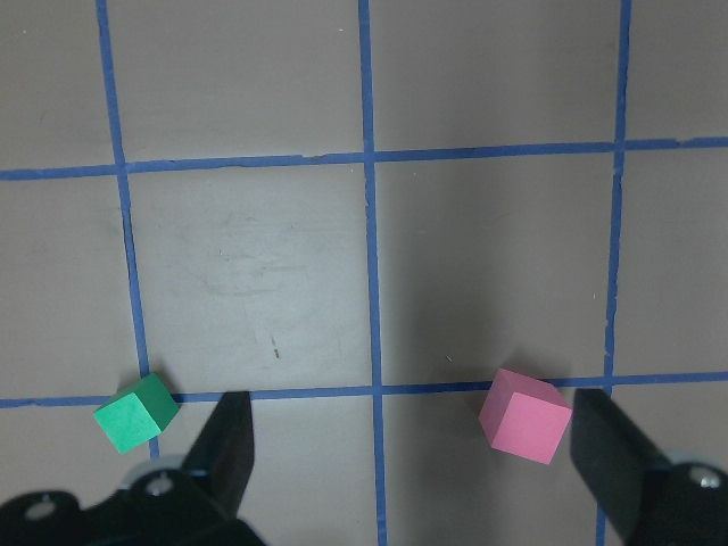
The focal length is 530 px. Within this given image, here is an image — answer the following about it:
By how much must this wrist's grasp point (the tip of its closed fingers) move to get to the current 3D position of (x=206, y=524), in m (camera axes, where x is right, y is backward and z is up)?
(-0.037, 0.077, -0.001)

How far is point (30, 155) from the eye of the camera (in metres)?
0.503

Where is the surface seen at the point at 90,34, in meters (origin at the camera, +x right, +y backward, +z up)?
(-0.259, -0.483, 0.216)

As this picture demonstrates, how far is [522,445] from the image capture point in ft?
1.623

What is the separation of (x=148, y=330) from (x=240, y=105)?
242mm

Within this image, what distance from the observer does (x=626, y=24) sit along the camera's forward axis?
0.485 m

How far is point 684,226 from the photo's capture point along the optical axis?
0.519 m

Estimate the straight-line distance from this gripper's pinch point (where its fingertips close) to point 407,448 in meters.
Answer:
0.430

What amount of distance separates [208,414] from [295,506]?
138mm

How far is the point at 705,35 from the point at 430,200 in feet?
0.961

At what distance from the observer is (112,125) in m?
0.499

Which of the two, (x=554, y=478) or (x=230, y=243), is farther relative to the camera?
(x=554, y=478)

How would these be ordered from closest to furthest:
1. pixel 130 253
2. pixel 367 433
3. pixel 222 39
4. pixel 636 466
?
1. pixel 636 466
2. pixel 222 39
3. pixel 130 253
4. pixel 367 433

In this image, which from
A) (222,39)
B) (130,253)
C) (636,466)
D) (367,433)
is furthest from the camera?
(367,433)

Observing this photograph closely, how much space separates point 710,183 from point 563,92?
170mm

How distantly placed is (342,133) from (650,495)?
441 mm

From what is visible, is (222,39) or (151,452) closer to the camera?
(222,39)

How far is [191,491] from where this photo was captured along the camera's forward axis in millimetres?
98

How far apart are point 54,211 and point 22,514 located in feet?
1.644

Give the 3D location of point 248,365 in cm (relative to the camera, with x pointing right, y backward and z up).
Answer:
(-12.8, -54.5, -9.7)

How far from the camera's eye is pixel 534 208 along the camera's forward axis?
0.515 meters

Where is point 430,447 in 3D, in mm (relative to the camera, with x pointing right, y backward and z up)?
(60, -562, -187)

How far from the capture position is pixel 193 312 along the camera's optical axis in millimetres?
533

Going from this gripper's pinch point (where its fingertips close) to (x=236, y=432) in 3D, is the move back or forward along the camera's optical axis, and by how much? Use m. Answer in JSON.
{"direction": "back", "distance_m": 0.031}

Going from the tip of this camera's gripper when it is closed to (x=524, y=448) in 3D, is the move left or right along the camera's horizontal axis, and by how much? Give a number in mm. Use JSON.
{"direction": "right", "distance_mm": 130}

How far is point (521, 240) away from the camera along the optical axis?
1.710 feet
